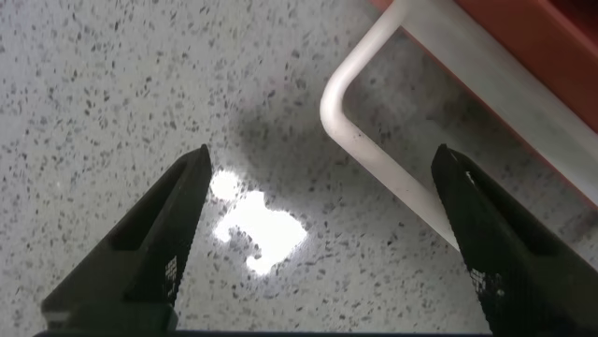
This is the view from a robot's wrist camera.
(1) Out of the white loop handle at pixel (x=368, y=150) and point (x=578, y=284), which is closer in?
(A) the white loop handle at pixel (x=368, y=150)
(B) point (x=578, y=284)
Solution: B
